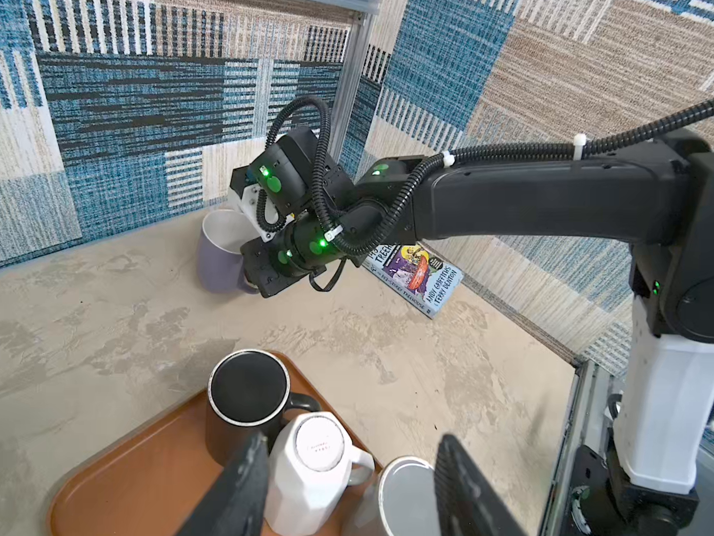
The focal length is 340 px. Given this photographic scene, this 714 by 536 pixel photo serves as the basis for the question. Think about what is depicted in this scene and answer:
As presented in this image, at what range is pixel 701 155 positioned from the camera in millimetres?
219

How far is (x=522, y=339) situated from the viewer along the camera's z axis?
2.220ft

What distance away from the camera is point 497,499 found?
2.70 inches

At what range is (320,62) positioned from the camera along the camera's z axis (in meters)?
0.722

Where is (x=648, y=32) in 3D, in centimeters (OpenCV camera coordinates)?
(40.8, -30.8, 47.5)

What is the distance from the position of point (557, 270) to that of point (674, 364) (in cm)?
40.7

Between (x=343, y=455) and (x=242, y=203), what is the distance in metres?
0.284

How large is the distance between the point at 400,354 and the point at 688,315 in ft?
1.214

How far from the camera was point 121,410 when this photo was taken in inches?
15.45

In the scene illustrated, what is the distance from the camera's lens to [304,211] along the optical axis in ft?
1.163

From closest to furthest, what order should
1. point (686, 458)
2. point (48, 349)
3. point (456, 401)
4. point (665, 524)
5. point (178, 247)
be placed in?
point (686, 458) < point (665, 524) < point (48, 349) < point (456, 401) < point (178, 247)

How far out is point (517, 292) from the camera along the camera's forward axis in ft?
2.416

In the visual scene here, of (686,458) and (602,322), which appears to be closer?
(686,458)

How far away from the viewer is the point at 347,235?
31.0 cm

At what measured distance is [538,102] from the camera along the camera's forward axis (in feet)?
1.917

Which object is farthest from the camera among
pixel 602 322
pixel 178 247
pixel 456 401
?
pixel 602 322

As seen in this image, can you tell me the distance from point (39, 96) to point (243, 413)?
1.457 ft

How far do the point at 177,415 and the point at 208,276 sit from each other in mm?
178

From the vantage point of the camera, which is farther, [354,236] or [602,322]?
[602,322]

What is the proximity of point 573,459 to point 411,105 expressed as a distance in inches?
25.95

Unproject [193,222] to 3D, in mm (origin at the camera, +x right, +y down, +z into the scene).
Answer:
(-303, -79, 634)

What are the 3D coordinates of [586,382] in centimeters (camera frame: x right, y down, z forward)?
(42.4, 19.8, 64.8)
